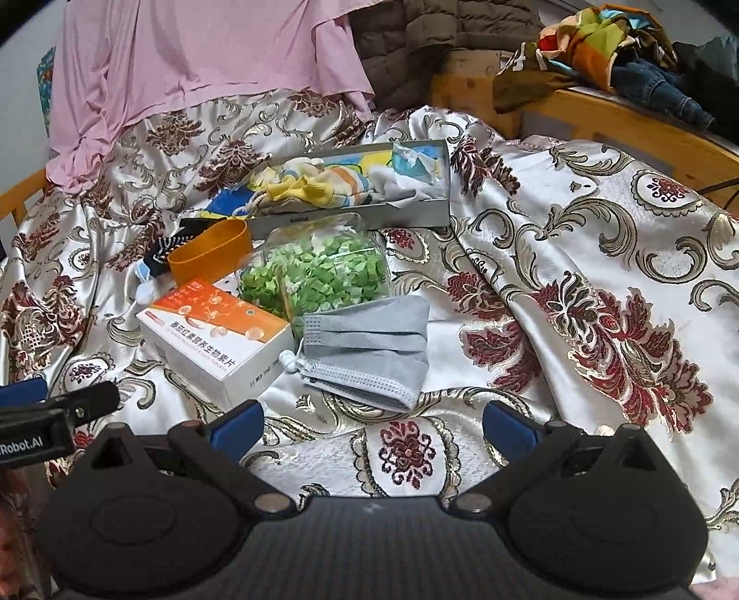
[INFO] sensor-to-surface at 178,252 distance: 0.299 metres.
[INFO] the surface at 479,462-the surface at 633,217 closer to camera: The surface at 479,462.
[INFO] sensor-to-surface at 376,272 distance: 0.276 metres.
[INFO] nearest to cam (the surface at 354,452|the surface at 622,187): The surface at 354,452.
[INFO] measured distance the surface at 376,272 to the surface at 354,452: 0.152 metres.
